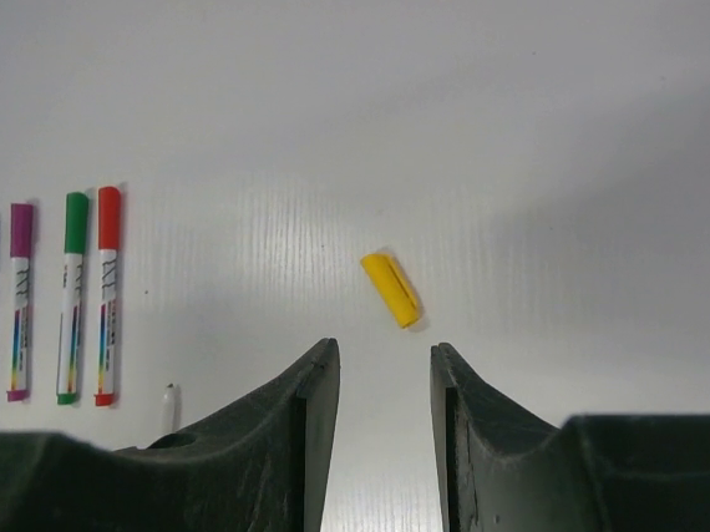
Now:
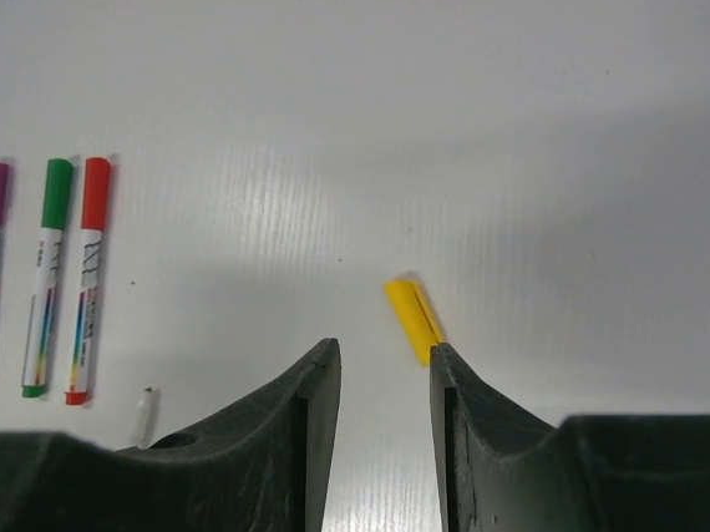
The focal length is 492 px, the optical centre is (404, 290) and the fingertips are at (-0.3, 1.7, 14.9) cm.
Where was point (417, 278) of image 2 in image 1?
[391, 252]
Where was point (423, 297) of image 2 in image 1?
[396, 267]
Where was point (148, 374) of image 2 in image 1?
[167, 372]
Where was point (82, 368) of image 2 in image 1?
[108, 372]
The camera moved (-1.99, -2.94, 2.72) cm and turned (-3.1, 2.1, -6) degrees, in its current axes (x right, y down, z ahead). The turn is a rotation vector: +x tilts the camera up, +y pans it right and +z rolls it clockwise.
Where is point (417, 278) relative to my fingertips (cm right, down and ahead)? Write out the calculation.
Same point in image 1: (391, 252)
Lens distortion: small
Without the rotation = (391, 252) rotated by (3.1, -2.1, 6) degrees = (378, 223)
Shift in y = 223 - 278 = -55 px
Pixels from centre = 223 - 290 = -67 px
Depth = (focal length · move down - pixels from centre · move ahead) / shift = (492 · (-2.94) - (-67) · 2.72) / (-55) = (-1446.48 - (-182.24)) / (-55) = -1264.24 / (-55) = 23.0 cm
Right of the camera = (x - centre x) · depth / focal length = (417 - 404) · 23.0 / 492 = 0.6 cm
Down from the camera = (y - centre y) · depth / focal length = (278 - 290) · 23.0 / 492 = -0.6 cm
From the fingertips = (right, down, depth) - fingertips = (0.6, -0.6, 23.0) - (-0.3, 1.7, 14.9) = (0.9, -2.3, 8.1) cm
Would closing now pinch that exact spot? no
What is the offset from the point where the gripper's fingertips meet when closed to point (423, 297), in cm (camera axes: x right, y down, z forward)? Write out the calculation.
Same point in image 1: (396, 267)
Lens distortion: small
Without the rotation = (396, 267) rotated by (3.1, -2.1, 6) degrees = (382, 239)
Shift in y = 239 - 297 = -58 px
Pixels from centre = 239 - 290 = -51 px
Depth = (focal length · move down - pixels from centre · move ahead) / shift = (492 · (-2.94) - (-51) · 2.72) / (-58) = (-1446.48 - (-138.72)) / (-58) = -1307.76 / (-58) = 22.5 cm
Right of the camera = (x - centre x) · depth / focal length = (423 - 404) · 22.5 / 492 = 0.9 cm
Down from the camera = (y - centre y) · depth / focal length = (297 - 290) · 22.5 / 492 = 0.3 cm
From the fingertips = (right, down, depth) - fingertips = (0.9, 0.3, 22.5) - (-0.3, 1.7, 14.9) = (1.2, -1.4, 7.6) cm
Would closing now pinch that exact spot? no
